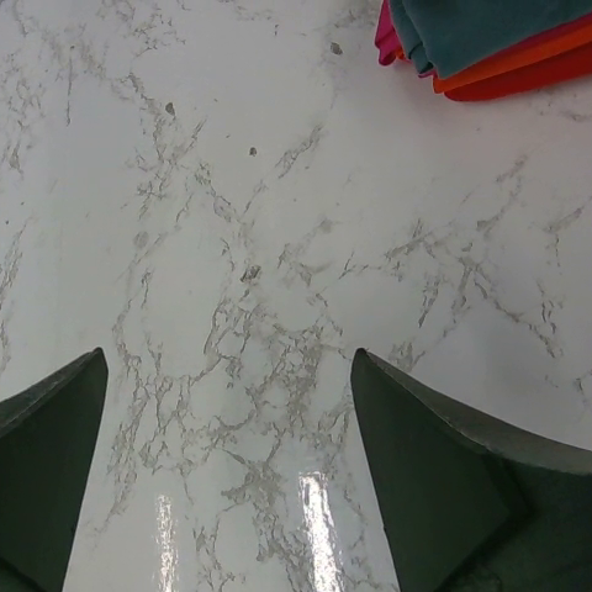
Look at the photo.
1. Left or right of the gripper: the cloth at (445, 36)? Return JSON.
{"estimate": "right"}
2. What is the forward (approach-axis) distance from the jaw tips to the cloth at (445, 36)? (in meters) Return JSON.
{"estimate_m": 0.116}
